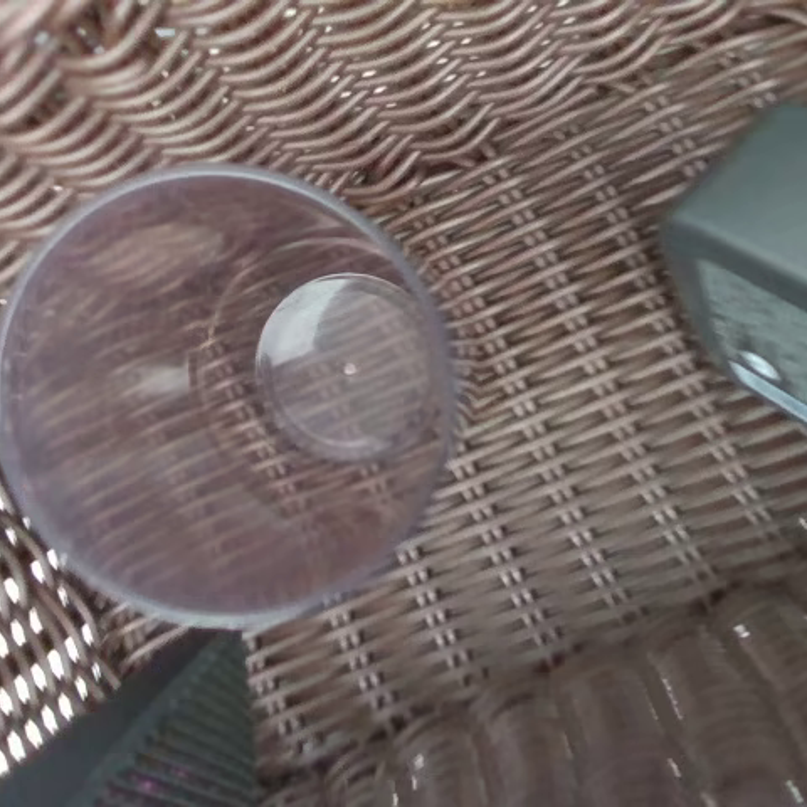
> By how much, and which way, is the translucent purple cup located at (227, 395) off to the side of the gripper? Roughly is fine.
Should be 7cm to the left.
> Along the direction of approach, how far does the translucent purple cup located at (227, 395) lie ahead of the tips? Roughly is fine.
Approx. 12cm.
